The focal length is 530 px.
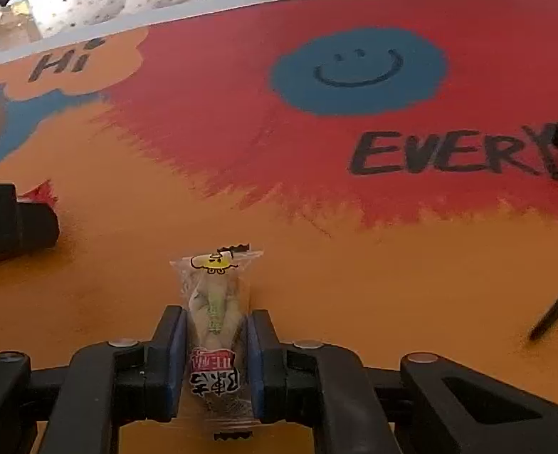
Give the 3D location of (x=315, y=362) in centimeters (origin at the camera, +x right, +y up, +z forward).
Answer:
(0.7, -2.5, 9.7)

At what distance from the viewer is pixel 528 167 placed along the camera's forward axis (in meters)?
0.206

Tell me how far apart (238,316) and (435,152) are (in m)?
0.131

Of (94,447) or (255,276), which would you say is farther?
(255,276)

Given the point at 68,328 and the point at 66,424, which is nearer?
the point at 66,424

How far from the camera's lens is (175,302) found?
193 millimetres

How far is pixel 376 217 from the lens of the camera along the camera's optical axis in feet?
0.670

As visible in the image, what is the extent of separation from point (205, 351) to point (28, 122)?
0.253 meters

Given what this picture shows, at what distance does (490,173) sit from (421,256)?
0.174 ft

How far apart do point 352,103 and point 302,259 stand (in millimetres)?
99

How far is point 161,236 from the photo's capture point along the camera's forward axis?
0.219 m

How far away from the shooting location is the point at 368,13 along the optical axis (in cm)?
32.3

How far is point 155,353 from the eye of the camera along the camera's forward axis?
10.3 cm

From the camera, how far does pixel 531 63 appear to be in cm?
25.6

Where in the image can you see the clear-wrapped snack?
(217, 343)

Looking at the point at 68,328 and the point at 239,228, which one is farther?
the point at 239,228

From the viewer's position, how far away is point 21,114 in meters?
0.322

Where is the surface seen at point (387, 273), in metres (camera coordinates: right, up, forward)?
(0.038, -0.016, 0.185)
